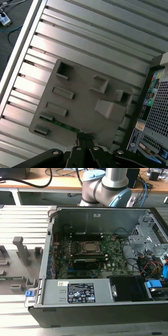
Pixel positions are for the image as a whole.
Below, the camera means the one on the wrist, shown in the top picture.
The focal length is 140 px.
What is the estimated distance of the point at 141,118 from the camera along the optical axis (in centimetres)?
34.8

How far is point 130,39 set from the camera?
1.285ft

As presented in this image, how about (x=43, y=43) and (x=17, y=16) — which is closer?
(x=43, y=43)

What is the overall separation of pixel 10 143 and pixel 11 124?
0.05 metres

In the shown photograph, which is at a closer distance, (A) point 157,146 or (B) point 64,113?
(A) point 157,146

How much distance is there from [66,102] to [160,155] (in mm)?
225

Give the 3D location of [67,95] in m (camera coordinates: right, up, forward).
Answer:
(-0.042, -0.028, 0.352)

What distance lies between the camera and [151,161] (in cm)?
10.3

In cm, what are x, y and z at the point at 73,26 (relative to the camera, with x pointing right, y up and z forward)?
(-2.9, 15.7, 37.8)

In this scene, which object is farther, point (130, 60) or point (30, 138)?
point (130, 60)

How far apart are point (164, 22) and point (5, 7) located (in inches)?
50.90

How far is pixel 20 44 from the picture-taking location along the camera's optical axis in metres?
0.36

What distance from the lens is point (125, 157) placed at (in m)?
0.11

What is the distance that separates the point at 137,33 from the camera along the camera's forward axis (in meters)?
0.39

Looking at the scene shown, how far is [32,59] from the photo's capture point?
0.36 m

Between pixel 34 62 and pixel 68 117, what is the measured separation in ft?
0.57

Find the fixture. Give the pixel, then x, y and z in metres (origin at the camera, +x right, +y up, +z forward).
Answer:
(80, 88), at (-0.010, -0.011, 0.364)

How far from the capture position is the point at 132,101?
38.4 centimetres
